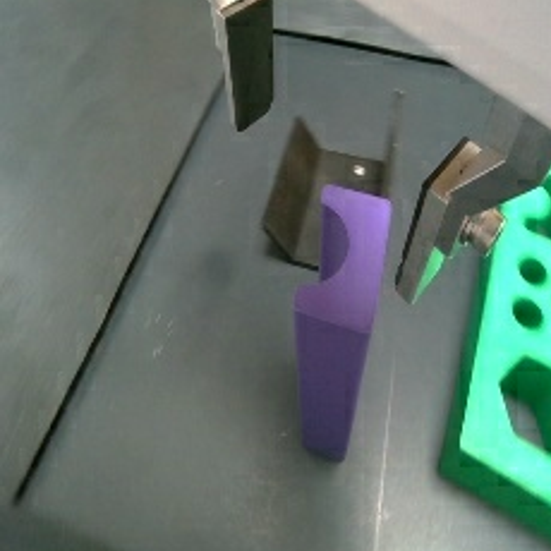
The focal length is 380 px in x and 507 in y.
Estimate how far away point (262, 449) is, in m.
0.282
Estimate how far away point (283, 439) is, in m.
0.285
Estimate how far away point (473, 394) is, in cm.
24.6
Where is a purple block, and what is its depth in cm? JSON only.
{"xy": [334, 317], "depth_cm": 16.1}
